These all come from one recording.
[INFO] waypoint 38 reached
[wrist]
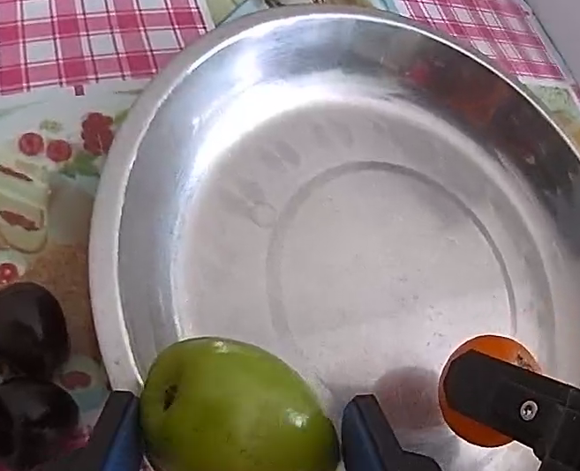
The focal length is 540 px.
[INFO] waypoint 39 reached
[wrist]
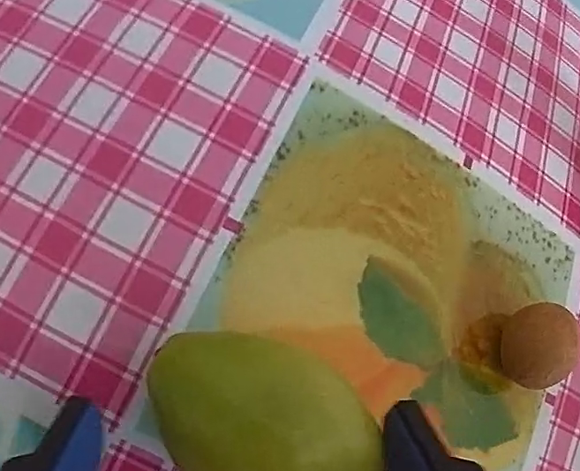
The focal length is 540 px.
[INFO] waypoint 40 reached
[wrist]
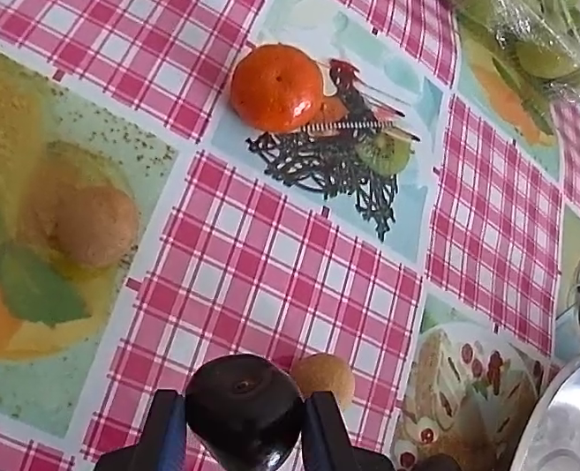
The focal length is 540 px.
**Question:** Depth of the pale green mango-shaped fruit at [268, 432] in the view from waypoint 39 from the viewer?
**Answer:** 0.097 m

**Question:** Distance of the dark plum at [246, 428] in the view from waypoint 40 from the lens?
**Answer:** 0.114 m

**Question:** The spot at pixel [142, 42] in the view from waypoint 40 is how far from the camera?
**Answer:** 0.210 m

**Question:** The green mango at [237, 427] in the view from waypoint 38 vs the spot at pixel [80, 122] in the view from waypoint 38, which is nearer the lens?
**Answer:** the green mango at [237, 427] in the view from waypoint 38

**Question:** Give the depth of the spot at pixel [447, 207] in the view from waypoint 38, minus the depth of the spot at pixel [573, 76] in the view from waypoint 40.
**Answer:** -0.129 m

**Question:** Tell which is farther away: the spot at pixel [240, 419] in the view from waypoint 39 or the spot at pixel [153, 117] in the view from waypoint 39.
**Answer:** the spot at pixel [153, 117] in the view from waypoint 39

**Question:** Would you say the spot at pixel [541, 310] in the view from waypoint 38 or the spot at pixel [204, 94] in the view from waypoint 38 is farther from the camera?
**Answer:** the spot at pixel [541, 310] in the view from waypoint 38

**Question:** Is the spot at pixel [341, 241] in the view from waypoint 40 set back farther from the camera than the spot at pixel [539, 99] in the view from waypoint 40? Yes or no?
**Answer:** no

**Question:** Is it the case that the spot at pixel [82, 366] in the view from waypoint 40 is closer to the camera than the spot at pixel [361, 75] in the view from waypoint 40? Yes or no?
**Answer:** yes

